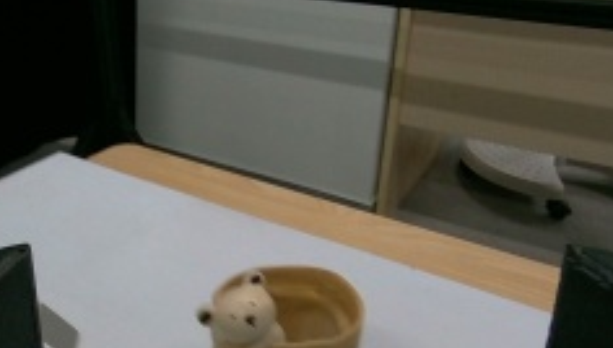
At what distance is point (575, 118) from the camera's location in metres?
1.365

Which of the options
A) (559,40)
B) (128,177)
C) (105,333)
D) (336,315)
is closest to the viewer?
(336,315)

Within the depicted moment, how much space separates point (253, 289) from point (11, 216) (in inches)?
13.35

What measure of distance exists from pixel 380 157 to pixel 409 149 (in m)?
0.171

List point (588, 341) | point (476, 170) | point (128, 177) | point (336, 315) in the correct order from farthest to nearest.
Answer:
point (476, 170)
point (128, 177)
point (336, 315)
point (588, 341)

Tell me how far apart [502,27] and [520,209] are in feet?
2.218

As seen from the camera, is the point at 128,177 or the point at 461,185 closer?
the point at 128,177

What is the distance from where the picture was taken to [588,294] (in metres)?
0.088

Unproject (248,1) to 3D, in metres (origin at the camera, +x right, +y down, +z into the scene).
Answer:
(-0.164, -0.467, 1.577)

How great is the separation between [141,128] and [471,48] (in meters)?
1.067

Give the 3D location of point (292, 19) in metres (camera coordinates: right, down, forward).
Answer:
(-0.043, -0.405, 1.540)

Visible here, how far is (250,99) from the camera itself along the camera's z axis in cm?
167.3

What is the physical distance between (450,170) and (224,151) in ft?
2.641

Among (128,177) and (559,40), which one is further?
(559,40)

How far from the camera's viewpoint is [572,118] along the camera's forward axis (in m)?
1.366

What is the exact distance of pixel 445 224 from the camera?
5.624 ft

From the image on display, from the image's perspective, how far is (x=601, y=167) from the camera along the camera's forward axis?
1976 millimetres

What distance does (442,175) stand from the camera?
2007mm

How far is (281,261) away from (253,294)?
20.1 centimetres

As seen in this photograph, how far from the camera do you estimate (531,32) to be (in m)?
1.336

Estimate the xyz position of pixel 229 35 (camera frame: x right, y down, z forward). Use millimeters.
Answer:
(-221, -392, 1631)

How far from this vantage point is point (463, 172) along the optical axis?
2.028 meters
